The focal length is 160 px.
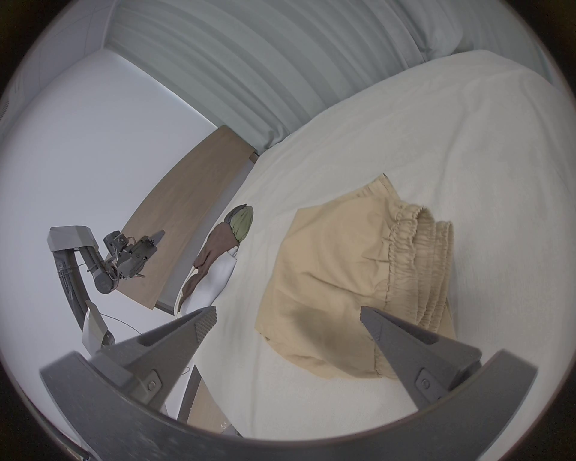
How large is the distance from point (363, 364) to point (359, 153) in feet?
1.317

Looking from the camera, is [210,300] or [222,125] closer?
[210,300]

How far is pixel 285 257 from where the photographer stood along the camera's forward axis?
0.851ft

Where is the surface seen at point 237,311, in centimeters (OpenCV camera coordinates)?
(-11.7, 18.5, 32.6)

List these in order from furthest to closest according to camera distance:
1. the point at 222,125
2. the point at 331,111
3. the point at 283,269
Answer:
the point at 222,125
the point at 331,111
the point at 283,269

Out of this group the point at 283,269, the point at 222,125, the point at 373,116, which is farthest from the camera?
the point at 222,125

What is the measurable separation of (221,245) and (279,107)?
44.04 inches

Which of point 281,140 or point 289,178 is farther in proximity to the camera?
point 281,140

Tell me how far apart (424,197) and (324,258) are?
0.542 feet

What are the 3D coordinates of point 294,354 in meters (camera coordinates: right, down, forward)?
(0.009, 0.161, 0.170)

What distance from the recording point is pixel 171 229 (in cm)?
83.8

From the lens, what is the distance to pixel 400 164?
0.228 meters

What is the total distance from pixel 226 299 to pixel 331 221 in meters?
0.343

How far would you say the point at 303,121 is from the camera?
106.3 cm

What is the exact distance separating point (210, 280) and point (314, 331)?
425 mm

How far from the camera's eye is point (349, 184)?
29.9 cm

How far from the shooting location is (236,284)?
397 millimetres

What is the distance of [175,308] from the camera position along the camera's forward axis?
0.692 meters

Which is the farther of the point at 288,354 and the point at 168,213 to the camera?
the point at 168,213

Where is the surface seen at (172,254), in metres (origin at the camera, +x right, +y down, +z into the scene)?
(-0.704, 0.145, 0.818)

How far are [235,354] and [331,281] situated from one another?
0.249 metres

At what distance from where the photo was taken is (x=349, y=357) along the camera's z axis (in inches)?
4.46

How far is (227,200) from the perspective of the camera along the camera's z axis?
1144 millimetres
